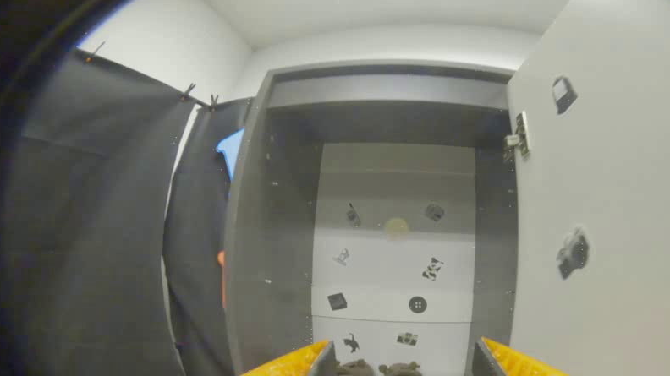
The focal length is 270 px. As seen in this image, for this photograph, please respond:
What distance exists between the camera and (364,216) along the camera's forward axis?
553 millimetres

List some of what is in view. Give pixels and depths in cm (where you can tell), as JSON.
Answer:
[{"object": "metal hinge", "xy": [518, 138], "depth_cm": 27.7}, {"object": "cabinet door", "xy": [656, 226]}, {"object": "shoe cabinet", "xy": [275, 268], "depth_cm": 39.8}]

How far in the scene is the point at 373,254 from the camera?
52.4cm

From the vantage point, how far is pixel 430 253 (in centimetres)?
49.8

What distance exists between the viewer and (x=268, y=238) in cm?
39.0

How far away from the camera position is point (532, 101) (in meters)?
0.244

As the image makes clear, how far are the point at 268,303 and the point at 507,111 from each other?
473 mm

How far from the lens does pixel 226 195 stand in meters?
0.927

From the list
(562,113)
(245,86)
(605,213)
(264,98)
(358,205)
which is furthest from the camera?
(245,86)

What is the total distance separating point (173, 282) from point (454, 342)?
38.25 inches

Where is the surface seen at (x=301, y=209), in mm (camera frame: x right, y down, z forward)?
(-63, 45, 509)

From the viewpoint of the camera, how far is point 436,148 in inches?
22.14

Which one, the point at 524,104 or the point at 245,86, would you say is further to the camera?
the point at 245,86

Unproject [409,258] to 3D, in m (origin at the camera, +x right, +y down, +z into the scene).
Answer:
(0.145, 0.157, 0.504)

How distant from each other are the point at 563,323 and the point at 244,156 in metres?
0.407

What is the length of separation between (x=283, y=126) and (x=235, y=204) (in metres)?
0.182

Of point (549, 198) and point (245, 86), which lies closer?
point (549, 198)

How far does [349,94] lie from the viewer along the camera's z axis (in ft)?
1.206
